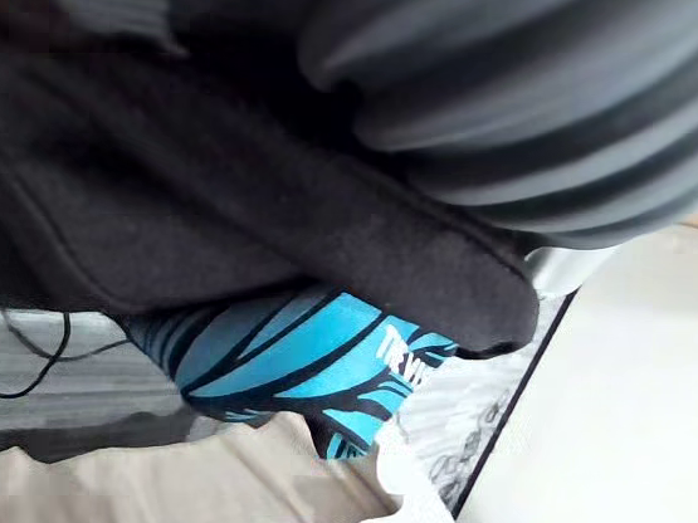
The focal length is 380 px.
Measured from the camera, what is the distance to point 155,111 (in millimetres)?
69

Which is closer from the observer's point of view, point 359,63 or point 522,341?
point 359,63

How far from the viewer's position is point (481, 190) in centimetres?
5.7

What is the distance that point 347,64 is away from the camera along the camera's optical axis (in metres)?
0.052

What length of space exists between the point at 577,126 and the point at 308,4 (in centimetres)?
3.7

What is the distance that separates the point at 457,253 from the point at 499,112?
0.092 ft

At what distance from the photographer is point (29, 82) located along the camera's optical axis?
68 mm

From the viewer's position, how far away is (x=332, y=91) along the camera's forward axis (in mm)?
63

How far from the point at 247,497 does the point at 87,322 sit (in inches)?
15.50

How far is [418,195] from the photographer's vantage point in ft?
0.224

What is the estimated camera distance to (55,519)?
38.2 centimetres

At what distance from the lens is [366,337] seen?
0.239 feet

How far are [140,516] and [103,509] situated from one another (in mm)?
41

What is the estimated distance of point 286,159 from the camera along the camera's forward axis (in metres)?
0.068

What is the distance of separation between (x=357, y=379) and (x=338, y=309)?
1.4cm

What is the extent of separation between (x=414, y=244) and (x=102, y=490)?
1.792ft

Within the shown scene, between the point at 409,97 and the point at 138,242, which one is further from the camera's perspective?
the point at 138,242

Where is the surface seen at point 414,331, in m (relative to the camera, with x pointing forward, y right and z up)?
(0.076, 0.013, -0.014)

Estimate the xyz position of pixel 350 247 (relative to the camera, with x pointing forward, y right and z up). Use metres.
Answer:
(0.068, 0.000, 0.003)

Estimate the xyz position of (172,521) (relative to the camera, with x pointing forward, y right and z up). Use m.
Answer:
(0.421, -0.206, -0.304)

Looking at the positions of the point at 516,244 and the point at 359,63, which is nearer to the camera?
the point at 359,63
